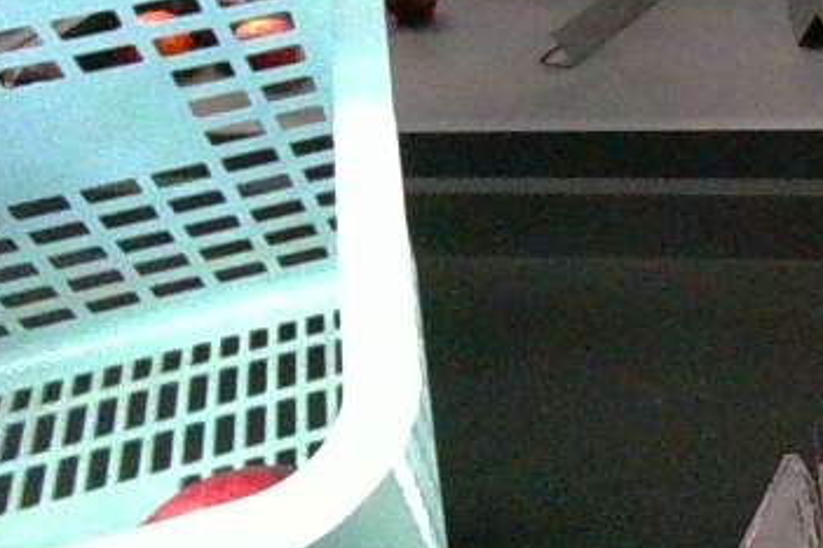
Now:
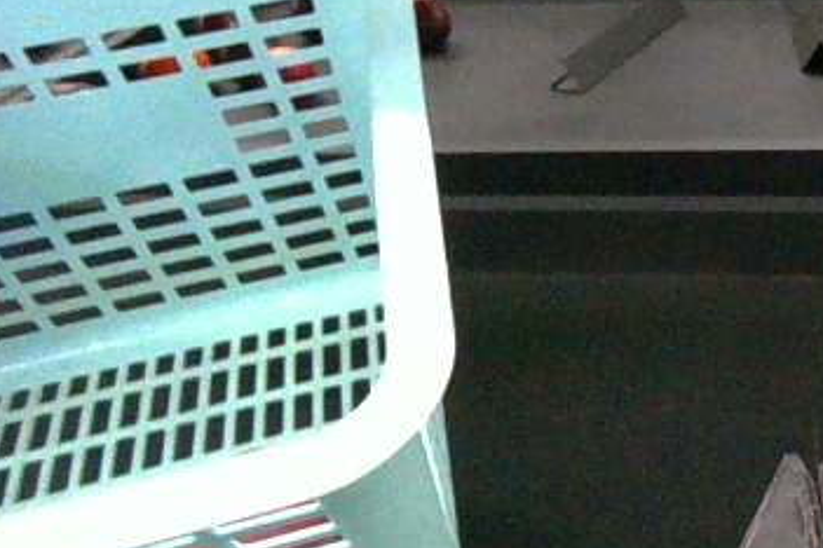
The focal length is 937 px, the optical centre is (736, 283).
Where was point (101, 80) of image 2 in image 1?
[55, 72]
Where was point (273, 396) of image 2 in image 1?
[254, 403]
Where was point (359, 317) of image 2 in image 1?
[340, 318]
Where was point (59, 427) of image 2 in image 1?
[32, 436]
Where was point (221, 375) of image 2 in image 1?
[200, 380]
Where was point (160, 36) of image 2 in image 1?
[116, 23]
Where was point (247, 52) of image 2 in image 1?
[212, 39]
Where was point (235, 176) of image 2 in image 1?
[207, 171]
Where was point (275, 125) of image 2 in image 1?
[246, 115]
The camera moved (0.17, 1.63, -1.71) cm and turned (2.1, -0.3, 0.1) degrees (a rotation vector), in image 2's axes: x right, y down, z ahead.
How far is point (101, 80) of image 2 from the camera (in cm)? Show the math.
Match in image 1: (55, 72)
Lens distortion: too large to triangulate
Depth ≈ 40.7 cm
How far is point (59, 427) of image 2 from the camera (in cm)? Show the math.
Match in image 1: (32, 436)
Lens distortion: too large to triangulate
Depth ≈ 44.9 cm
